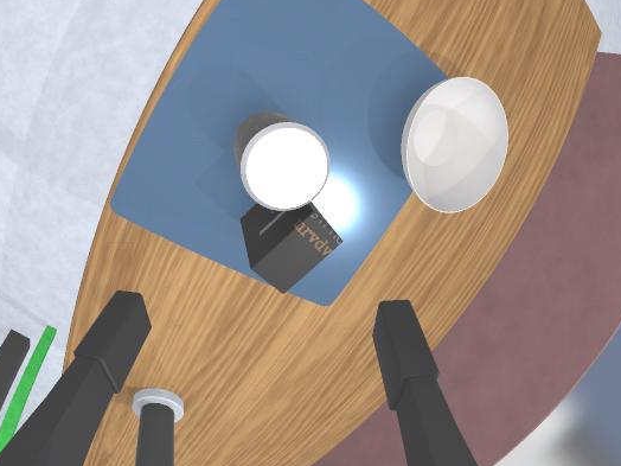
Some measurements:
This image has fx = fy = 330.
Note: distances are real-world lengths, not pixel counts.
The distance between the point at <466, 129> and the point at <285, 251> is 30.4 cm.
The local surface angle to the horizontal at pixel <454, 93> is 43°.
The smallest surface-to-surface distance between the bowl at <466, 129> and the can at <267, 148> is 10.3 cm.
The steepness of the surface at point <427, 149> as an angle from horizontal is 0°.
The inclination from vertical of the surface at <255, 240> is 0°.
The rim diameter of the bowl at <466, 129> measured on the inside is 16.3 cm.
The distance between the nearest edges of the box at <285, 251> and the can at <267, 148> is 0.6 cm.
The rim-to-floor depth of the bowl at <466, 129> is 5.5 cm.
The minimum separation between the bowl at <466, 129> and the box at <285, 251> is 10.4 cm.
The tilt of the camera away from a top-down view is 30°.
